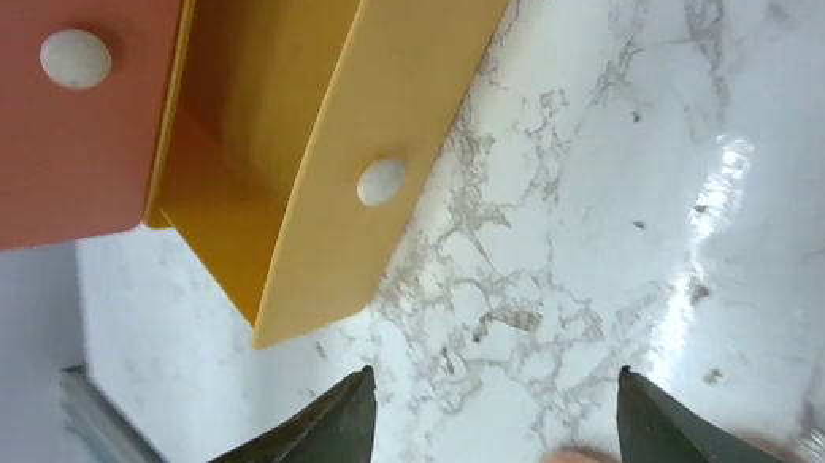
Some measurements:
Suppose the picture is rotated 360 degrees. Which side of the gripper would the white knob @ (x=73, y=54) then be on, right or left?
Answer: left
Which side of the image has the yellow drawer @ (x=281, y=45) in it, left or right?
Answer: left
